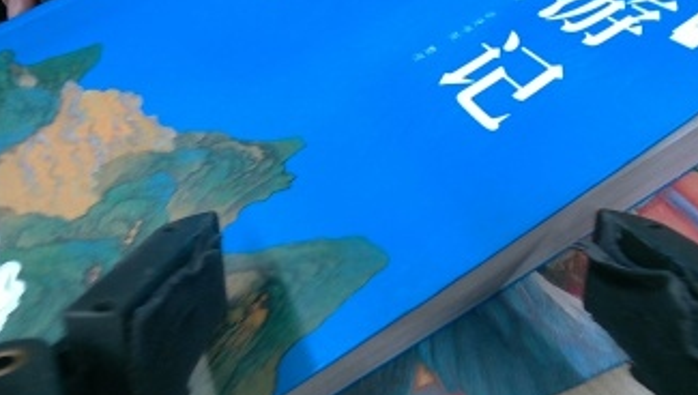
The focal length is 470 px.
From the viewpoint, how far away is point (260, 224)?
3.75 inches

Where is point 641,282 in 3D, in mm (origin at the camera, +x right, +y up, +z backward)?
(47, -14, -73)

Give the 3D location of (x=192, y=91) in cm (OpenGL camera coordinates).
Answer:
(-4.2, 2.8, -12.6)

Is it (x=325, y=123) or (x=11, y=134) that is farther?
(x=11, y=134)

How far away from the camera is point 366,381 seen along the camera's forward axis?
98 mm

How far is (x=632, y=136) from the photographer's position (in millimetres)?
85

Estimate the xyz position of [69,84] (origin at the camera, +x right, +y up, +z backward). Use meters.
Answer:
(-0.082, 0.033, -0.140)

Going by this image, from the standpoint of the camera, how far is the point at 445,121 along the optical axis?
0.321 feet

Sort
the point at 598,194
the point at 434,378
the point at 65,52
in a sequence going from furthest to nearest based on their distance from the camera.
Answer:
the point at 65,52 > the point at 434,378 > the point at 598,194

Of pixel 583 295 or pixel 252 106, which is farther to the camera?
pixel 252 106

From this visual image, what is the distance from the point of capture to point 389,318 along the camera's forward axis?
0.081m

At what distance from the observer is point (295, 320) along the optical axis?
0.276 feet

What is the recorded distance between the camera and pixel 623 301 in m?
0.078

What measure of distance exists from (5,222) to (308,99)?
0.242 feet

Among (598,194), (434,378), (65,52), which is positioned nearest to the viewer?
(598,194)

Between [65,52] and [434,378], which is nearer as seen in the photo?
[434,378]

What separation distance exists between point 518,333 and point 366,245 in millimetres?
48

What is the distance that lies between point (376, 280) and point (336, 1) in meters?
0.091

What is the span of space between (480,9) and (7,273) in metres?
0.123

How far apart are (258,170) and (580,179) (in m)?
0.065

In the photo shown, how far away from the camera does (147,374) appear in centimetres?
6.3

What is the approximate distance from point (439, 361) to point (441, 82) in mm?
63

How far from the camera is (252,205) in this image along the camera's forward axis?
98mm
